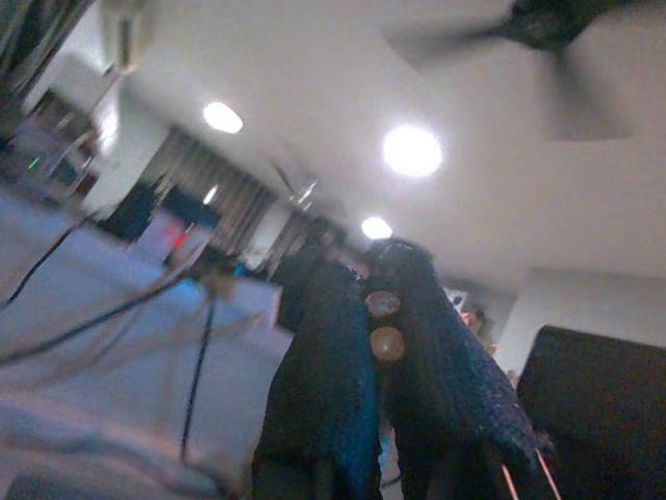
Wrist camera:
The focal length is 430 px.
Operator: Is pixel x=309, y=322 further away from the camera than pixel x=127, y=286?
Robot: No.
Operator: Please tell me the depth of pixel x=151, y=294 as seen from the camera. Give it in cm. No need to be exact. Digits only.
Robot: 52
Operator: Farther one, pixel x=101, y=267 or pixel x=260, y=309?
Robot: pixel x=260, y=309
